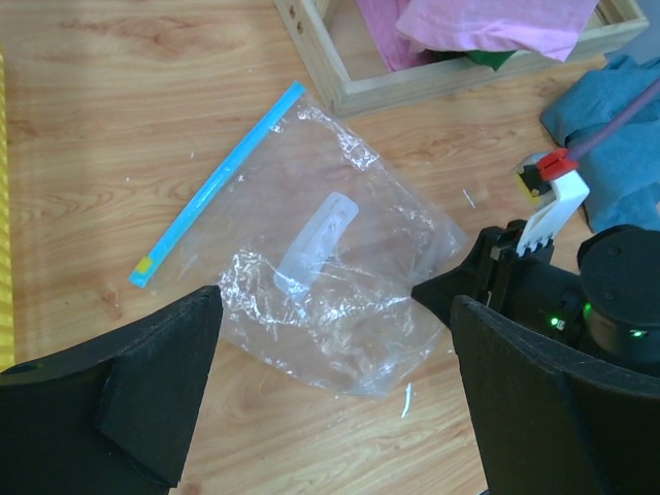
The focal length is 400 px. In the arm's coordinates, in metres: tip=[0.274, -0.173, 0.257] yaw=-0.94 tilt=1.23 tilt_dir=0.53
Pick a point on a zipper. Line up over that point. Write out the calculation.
Zipper: pixel (211, 191)
Where the gripper would land: (260, 356)
Error right in the picture ≈ -0.062 m
Error up in the picture ≈ 0.153 m
Picture right, in the arm's axes = (cos(yaw), sin(yaw)) = (cos(-0.94), sin(-0.94)) = (0.590, -0.808)
Picture up, in the arm's axes = (-sin(yaw), cos(yaw)) = (0.808, 0.590)
Move = error right · picture right + error up · picture up = -0.062 · (0.590, -0.808) + 0.153 · (0.808, 0.590) = (0.087, 0.140) m
Goal = tip + move = (0.274, -0.173) + (0.087, 0.140) = (0.361, -0.033) m
Distance to move = √(0.087² + 0.140²) = 0.165 m
Lined up before moving (within 0.02 m)? 0.165 ≥ 0.02, so no
